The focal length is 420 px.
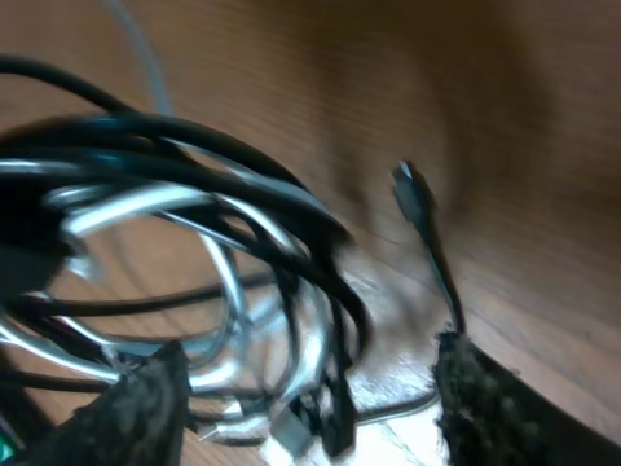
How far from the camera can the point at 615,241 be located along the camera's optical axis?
0.139m

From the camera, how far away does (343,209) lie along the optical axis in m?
0.185

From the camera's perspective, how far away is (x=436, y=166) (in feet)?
0.546

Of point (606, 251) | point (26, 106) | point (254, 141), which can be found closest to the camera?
point (606, 251)

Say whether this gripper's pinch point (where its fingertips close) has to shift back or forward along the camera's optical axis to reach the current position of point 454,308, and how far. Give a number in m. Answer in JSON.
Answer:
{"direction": "forward", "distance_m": 0.068}

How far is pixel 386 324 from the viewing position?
0.176 m

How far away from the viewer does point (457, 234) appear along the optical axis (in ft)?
0.534

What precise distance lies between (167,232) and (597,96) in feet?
0.677

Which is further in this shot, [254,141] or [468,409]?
[254,141]

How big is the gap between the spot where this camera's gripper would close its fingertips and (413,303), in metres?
0.088

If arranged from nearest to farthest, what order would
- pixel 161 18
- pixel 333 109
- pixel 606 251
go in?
pixel 606 251 < pixel 333 109 < pixel 161 18

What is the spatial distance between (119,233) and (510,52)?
22.7 cm

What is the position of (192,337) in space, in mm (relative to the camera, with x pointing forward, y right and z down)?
(228, -65, 57)

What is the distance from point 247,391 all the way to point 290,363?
3.0 centimetres

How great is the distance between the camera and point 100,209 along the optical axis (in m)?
0.093

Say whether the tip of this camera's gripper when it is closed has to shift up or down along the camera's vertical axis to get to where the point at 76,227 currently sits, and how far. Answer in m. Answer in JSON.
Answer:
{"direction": "up", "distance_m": 0.036}

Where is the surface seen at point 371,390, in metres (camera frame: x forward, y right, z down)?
(0.180, 0.026, 0.067)

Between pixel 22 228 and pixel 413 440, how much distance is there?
6.22 inches

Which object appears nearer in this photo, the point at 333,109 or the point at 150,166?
the point at 150,166

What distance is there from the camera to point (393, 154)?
17.4 centimetres

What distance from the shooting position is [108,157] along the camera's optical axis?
86 millimetres

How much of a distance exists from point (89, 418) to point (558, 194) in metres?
0.152

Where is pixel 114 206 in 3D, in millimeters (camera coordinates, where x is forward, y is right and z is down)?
(92, -44, -6)

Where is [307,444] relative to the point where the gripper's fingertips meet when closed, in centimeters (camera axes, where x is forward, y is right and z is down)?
(9.7, 0.1, 6.2)

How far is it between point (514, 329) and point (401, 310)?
0.042m

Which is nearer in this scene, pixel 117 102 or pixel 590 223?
pixel 590 223

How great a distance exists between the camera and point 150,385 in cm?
8.2
